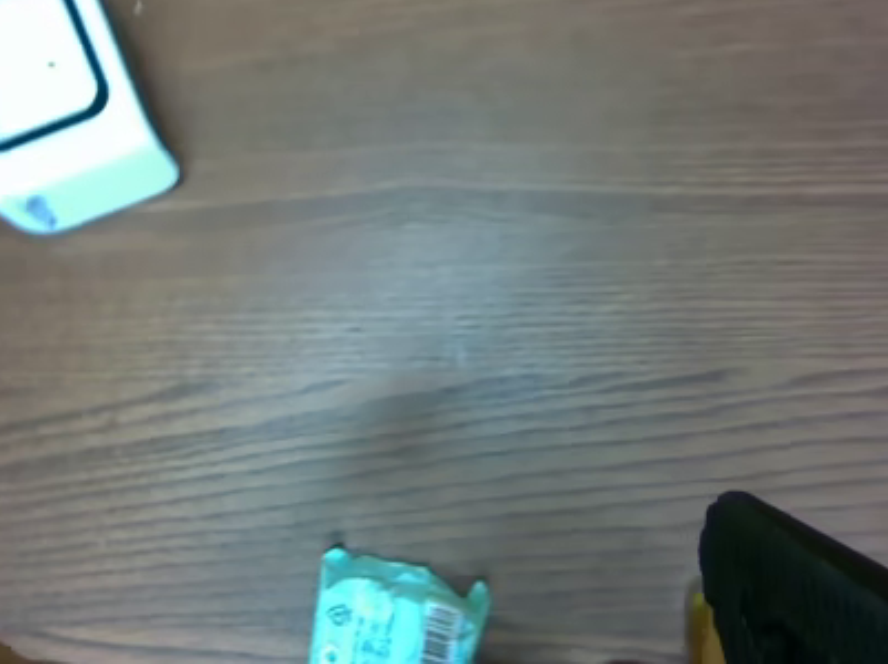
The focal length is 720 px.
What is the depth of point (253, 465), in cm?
36.1
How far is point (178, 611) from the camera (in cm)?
35.1
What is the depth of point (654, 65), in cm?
38.2
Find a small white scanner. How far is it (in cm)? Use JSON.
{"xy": [63, 156], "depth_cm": 33.7}
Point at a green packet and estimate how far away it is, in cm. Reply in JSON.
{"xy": [393, 616], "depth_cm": 32.6}
